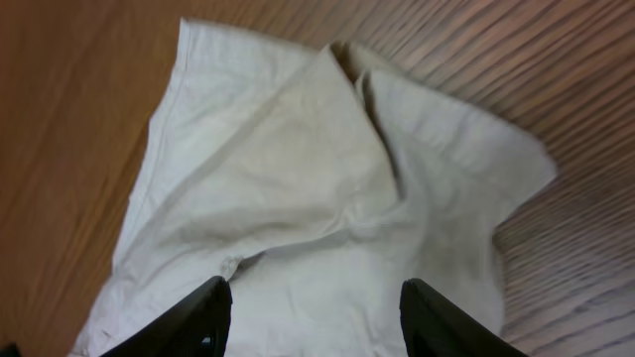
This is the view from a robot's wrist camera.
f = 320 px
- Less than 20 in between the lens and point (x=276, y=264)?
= yes
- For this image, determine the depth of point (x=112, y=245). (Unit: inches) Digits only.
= 13.3
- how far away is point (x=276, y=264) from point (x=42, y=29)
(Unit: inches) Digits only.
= 13.3
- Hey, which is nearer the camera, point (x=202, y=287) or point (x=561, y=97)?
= point (x=202, y=287)
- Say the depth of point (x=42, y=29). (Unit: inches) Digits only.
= 12.8
